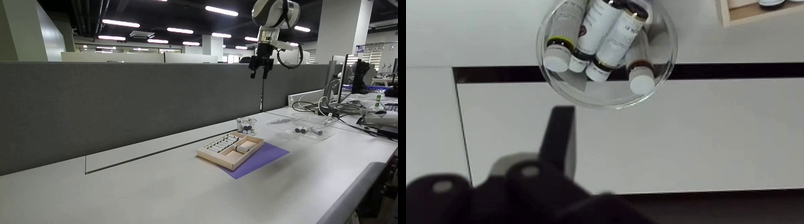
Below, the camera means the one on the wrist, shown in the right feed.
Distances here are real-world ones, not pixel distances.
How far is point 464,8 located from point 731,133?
12.45 inches

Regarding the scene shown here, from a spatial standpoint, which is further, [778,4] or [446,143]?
[446,143]

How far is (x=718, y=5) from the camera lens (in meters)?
0.456

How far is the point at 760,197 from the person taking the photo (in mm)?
613

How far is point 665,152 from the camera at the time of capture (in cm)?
56.7

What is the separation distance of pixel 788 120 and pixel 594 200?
49.7cm

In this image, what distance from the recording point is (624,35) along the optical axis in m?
0.427

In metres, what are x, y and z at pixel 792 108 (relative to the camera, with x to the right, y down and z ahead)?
(0.208, -0.004, 0.542)

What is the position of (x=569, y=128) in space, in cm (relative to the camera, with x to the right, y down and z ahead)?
(-1.0, 0.5, 14.2)

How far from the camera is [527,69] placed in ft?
1.655

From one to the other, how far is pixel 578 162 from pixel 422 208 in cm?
46.9

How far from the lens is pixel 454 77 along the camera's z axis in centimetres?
50.5

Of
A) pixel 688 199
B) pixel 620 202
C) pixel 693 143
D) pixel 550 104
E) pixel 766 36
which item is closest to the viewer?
pixel 620 202

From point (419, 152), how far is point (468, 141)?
5.6 cm

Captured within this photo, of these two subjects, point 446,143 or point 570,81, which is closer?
point 570,81

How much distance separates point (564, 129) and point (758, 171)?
49.4 cm

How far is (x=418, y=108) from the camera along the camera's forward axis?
522mm

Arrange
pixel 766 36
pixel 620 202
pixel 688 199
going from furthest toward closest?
pixel 688 199 > pixel 766 36 > pixel 620 202

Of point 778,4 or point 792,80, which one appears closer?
point 778,4

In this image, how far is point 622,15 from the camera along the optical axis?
0.421 metres

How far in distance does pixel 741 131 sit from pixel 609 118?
15.2cm

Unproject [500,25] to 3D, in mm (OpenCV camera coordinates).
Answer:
(-101, -84, 472)

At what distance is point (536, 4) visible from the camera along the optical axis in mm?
461
